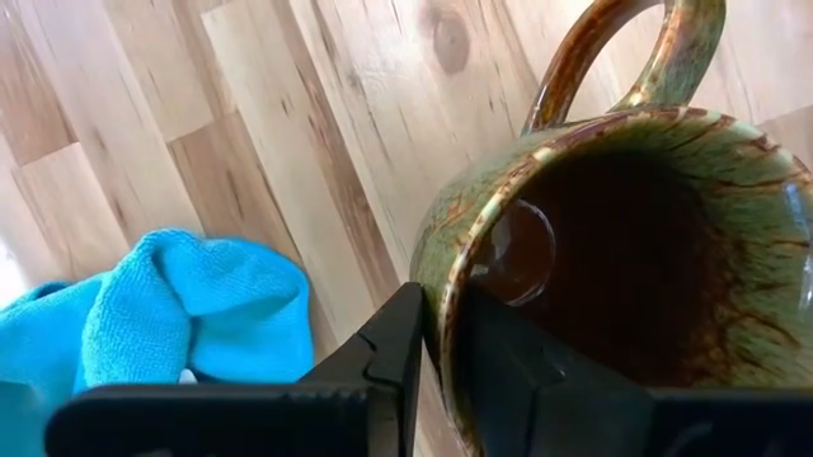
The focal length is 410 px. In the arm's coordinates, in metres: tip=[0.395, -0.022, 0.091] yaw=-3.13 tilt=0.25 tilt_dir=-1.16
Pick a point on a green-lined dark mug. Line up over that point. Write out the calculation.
Green-lined dark mug: at (637, 213)
Where the gripper would land: (447, 303)
Error right in the picture ≈ 0.062 m
Error up in the picture ≈ 0.021 m
Picture right, in the arm's axes = (cos(yaw), sin(yaw)) = (cos(-3.13), sin(-3.13)) = (-1.000, -0.012)
Picture up, in the arm's axes = (-sin(yaw), cos(yaw)) = (0.012, -1.000)
Move = error right × picture right + error up × picture up = 0.062 × (-1.000, -0.012) + 0.021 × (0.012, -1.000) = (-0.062, -0.022) m
Target = tip + move = (0.395, -0.022) + (-0.062, -0.022) = (0.333, -0.044) m
Length of the move = √((-0.062)² + (-0.022)²) = 0.066 m
Already lined up (within 0.02 m)? 0.066 ≥ 0.02, so no
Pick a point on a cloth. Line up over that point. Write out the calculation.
Cloth: at (196, 306)
Where the gripper would land: (447, 303)
Error right in the picture ≈ -0.120 m
Error up in the picture ≈ -0.027 m
Picture right, in the arm's axes = (cos(yaw), sin(yaw)) = (cos(-3.13), sin(-3.13)) = (-1.000, -0.012)
Picture up, in the arm's axes = (-sin(yaw), cos(yaw)) = (0.012, -1.000)
Move = error right × picture right + error up × picture up = -0.120 × (-1.000, -0.012) + (-0.027) × (0.012, -1.000) = (0.120, 0.028) m
Target = tip + move = (0.395, -0.022) + (0.120, 0.028) = (0.515, 0.006) m
Length of the move = √(0.120² + 0.028²) = 0.123 m
Already lined up (within 0.02 m)? 0.123 ≥ 0.02, so no
